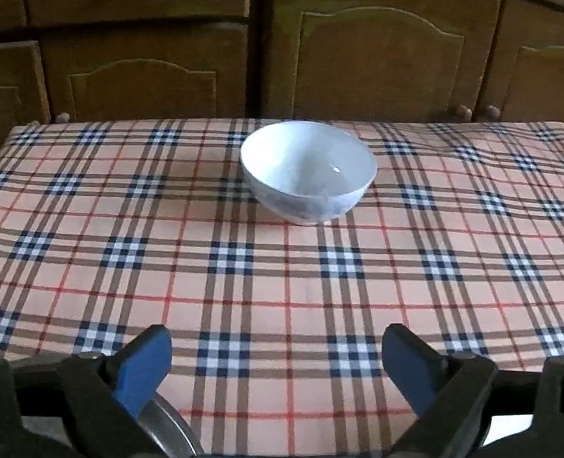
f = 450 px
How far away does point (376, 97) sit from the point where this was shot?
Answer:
0.708 metres.
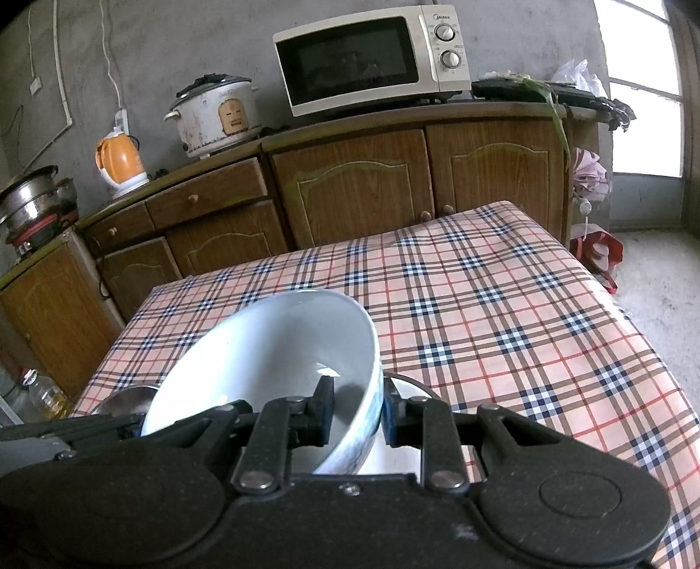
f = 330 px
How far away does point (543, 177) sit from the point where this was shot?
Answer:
0.674 metres.
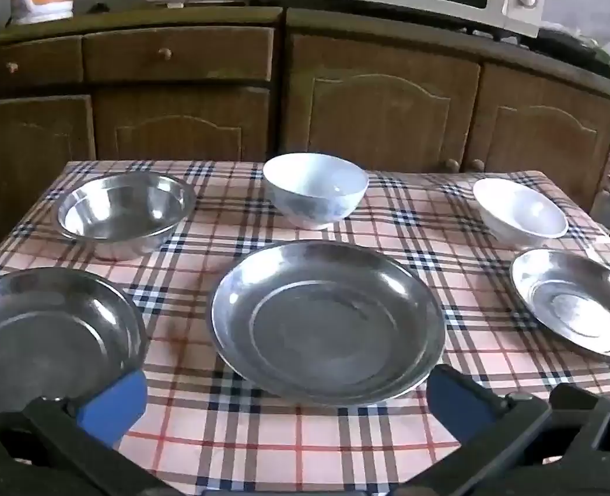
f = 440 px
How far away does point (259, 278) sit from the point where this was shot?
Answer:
0.432 metres.
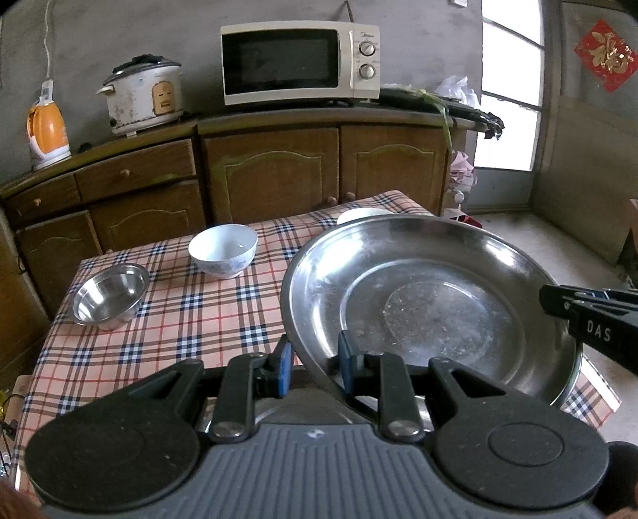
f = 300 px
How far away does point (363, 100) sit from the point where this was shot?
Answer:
0.907 metres.
